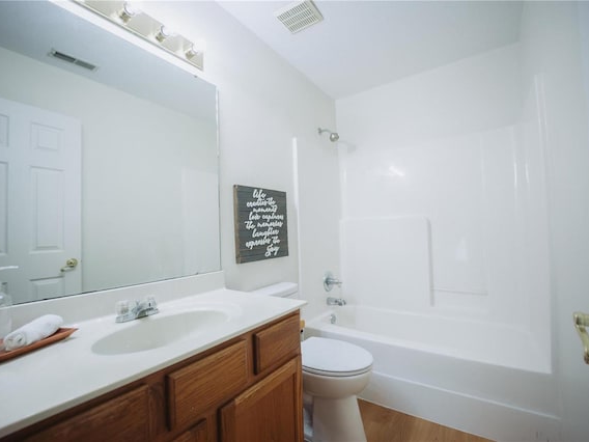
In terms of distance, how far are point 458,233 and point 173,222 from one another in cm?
210

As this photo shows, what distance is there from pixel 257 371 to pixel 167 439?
0.95 ft

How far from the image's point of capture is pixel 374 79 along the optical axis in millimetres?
2309

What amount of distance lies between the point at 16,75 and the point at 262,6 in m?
1.29

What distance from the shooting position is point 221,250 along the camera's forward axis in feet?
4.78

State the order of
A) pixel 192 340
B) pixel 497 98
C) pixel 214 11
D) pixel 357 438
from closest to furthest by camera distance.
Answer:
pixel 192 340 → pixel 357 438 → pixel 214 11 → pixel 497 98

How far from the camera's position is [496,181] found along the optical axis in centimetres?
190

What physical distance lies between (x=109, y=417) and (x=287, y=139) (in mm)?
1839

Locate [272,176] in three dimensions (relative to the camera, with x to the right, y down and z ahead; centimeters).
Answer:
(-15, -32, 184)

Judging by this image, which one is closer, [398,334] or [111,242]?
[111,242]

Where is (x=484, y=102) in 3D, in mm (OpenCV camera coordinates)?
(1524, -948, 1958)

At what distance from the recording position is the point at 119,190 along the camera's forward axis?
108cm

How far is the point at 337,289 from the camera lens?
2.46 meters

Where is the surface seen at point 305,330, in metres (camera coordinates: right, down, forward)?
(0.09, 0.82, 1.90)

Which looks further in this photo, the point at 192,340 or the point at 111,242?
the point at 111,242

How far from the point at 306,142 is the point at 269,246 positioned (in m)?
1.01

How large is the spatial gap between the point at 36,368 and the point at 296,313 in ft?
2.40

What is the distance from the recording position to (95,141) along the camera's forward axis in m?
1.02

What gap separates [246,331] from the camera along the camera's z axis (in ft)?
2.64

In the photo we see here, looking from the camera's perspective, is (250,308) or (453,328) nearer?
(250,308)

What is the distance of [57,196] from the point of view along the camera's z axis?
0.91 meters

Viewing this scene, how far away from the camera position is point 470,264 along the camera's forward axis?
6.52 ft

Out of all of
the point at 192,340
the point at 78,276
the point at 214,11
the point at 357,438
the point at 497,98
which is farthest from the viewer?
the point at 497,98
